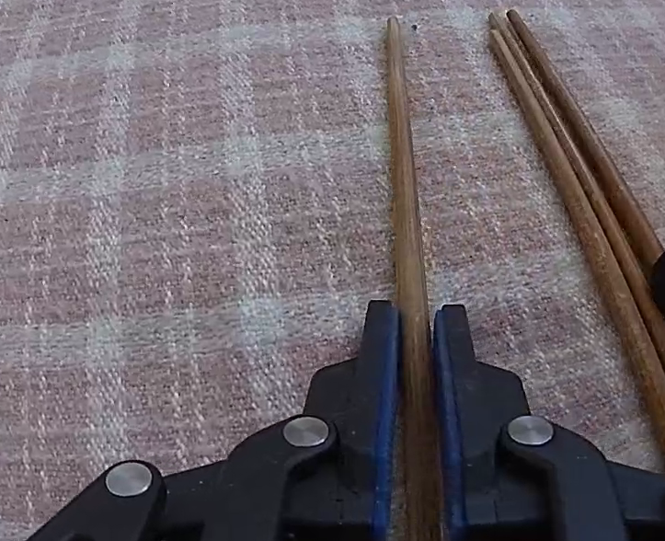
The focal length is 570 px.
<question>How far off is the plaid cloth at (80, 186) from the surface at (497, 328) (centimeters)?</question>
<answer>~11.4 cm.</answer>
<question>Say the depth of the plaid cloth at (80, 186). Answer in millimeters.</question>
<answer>~144 mm.</answer>
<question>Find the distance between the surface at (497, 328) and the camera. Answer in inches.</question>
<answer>~5.0 in.</answer>
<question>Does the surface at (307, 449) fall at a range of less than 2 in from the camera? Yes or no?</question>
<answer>No.</answer>
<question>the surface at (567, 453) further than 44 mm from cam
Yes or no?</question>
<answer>Yes.</answer>
